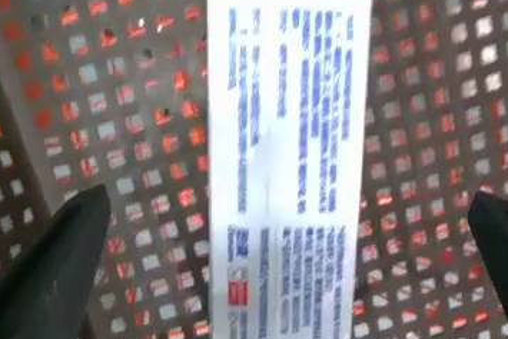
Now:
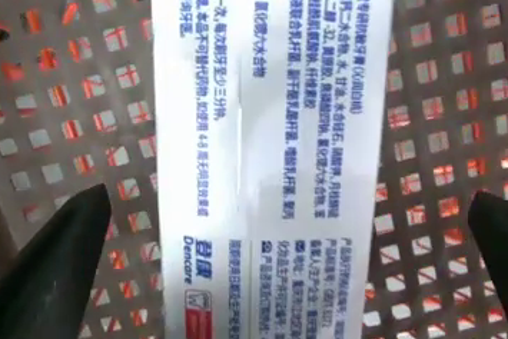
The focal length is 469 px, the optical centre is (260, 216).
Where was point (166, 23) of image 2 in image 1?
[219, 83]
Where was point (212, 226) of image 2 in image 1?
[249, 219]
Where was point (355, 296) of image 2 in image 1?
[348, 268]
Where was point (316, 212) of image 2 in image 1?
[320, 208]
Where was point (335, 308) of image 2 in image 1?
[335, 276]
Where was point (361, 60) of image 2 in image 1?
[347, 106]
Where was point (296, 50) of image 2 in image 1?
[305, 100]
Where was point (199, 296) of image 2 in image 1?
[238, 271]
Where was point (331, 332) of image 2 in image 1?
[332, 295]
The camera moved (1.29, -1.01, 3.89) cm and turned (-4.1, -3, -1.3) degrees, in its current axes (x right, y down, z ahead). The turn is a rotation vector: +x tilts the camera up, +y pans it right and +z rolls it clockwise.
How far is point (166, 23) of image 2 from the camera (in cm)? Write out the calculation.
Same point in image 1: (219, 83)
Lens distortion: small
Corrected for the turn = (219, 83) rotated by (4.1, 3, 1.3) degrees = (246, 46)
Disparity in x = 246 - 166 = 80 px
Pixels from centre = 246 - 260 = -14 px
Depth = (focal length * move right - pixels from centre * move ahead) / disparity = (469 * 1.29 - (-14) * 3.89) / 80 = (605.01 - (-54.46)) / 80 = 659.47 / 80 = 8.2 cm
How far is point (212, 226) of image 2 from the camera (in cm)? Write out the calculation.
Same point in image 1: (249, 219)
Lens distortion: small
Corrected for the turn = (249, 219) rotated by (4.1, 3, 1.3) degrees = (274, 185)
Disparity in x = 274 - 212 = 62 px
Pixels from centre = 274 - 260 = 14 px
Depth = (focal length * move right - pixels from centre * move ahead) / disparity = (469 * 1.29 - 14 * 3.89) / 62 = (605.01 - 54.46) / 62 = 550.55 / 62 = 8.9 cm
